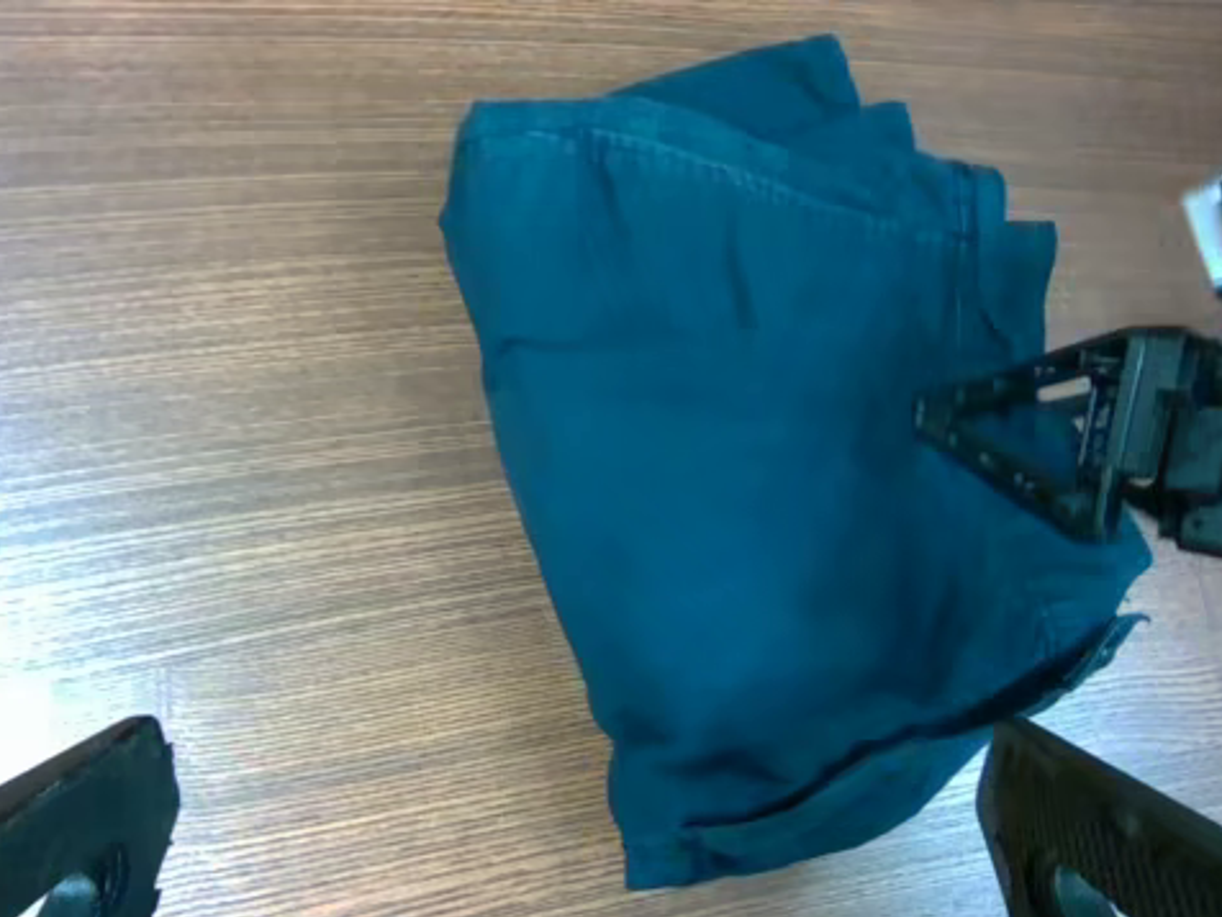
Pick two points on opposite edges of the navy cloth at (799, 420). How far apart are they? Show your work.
True size ≈ 32.3 cm
Edge pixels: (697, 67), (913, 812)
Size in pixels = √((913 - 697)² + (812 - 67)²) = 776 px
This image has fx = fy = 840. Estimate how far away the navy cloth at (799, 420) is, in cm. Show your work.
Distance from the camera = focal length × true size / size in pixels = 840 × 32.3 / 776 = 35.0 cm
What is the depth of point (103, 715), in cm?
27.9
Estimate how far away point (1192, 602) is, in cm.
38.1
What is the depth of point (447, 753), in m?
0.299
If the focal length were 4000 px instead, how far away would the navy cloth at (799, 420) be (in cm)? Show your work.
Distance from the camera = focal length × true size / size in pixels = 4000 × 32.3 / 776 = 166.5 cm
